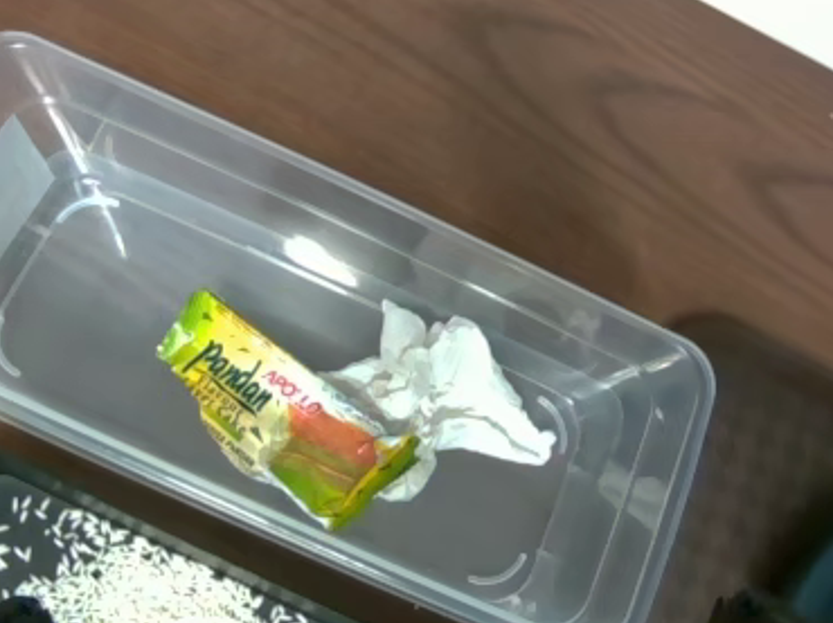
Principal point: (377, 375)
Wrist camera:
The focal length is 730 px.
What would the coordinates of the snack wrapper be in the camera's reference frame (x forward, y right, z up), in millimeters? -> (335, -38, -29)
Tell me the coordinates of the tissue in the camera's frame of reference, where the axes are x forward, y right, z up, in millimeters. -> (340, 29, -10)
